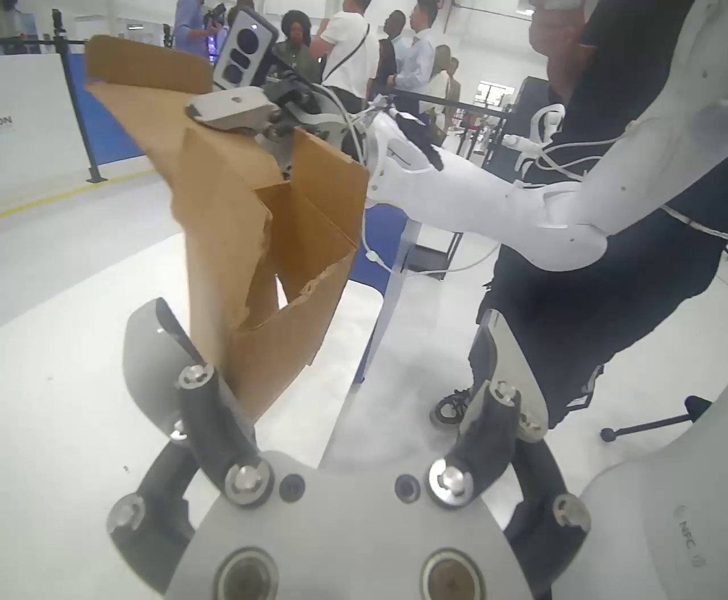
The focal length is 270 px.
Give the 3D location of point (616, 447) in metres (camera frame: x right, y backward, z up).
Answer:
(1.219, -1.163, -0.686)

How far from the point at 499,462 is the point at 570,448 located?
5.120ft

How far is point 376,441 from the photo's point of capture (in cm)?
105.6

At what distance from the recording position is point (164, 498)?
0.07m

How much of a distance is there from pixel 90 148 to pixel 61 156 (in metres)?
0.24

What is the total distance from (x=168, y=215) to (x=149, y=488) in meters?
2.70

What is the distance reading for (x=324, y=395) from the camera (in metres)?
0.43

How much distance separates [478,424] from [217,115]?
0.19m

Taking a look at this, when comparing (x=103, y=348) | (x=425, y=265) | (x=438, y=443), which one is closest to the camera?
(x=103, y=348)

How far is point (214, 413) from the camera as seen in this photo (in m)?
0.07

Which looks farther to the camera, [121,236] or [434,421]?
[121,236]

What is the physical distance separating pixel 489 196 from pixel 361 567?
1.304 ft

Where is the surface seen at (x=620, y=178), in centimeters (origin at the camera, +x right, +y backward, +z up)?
(31.3, -29.6, 14.2)

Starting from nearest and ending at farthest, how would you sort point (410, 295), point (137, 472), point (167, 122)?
point (167, 122)
point (137, 472)
point (410, 295)

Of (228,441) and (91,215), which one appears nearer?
(228,441)

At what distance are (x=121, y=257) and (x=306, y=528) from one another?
2236 millimetres

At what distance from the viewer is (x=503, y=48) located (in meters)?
4.41

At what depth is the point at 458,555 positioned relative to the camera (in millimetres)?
48

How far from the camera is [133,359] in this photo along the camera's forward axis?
7.8cm

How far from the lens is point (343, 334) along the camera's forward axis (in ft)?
1.77

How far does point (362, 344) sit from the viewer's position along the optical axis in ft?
1.73

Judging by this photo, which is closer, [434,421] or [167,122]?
[167,122]

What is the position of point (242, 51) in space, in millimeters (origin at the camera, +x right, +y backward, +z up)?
(-93, -216, 209)
